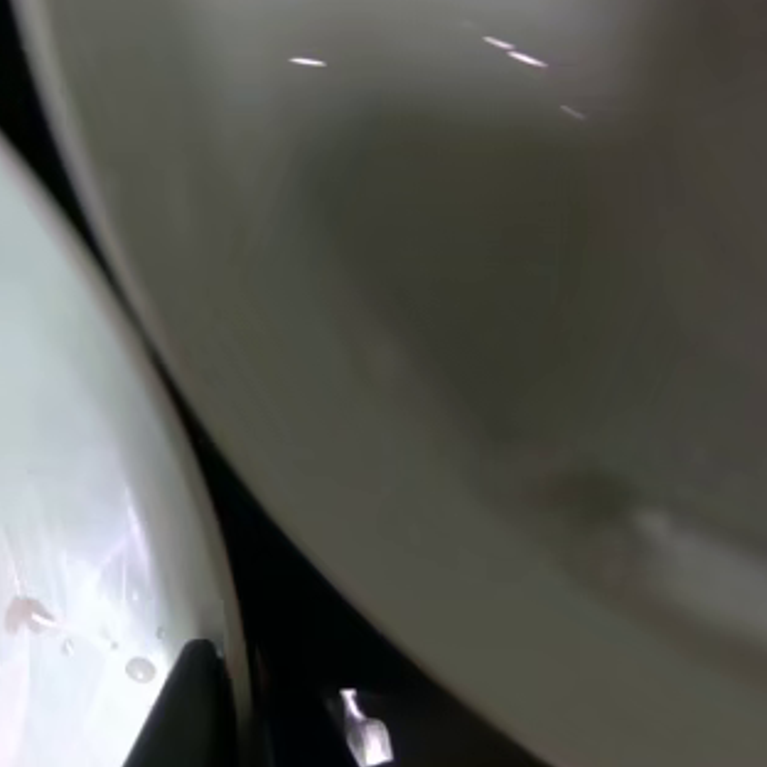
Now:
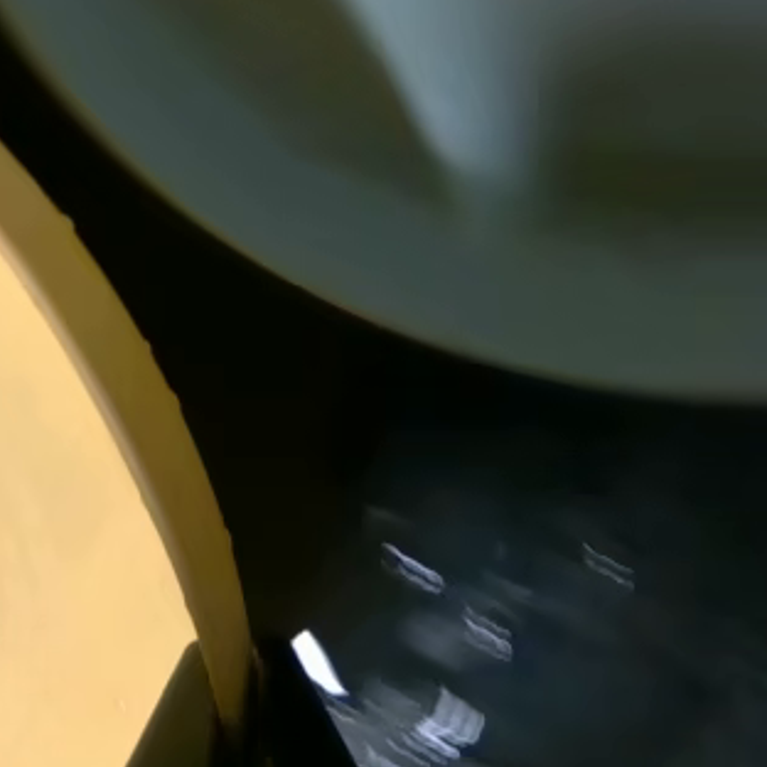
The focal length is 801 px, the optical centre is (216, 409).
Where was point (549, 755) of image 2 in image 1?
out of view
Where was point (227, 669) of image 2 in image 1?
on the gripper
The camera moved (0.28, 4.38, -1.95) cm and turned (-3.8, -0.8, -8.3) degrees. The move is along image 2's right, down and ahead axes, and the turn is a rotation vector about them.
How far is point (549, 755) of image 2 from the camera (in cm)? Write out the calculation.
Match in image 1: out of view, so can't triangulate
Estimated depth ≈ 12.6 cm
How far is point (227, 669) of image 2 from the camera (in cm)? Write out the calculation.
Match in image 1: it moves with the camera, so can't triangulate
Estimated depth ≈ 8.3 cm
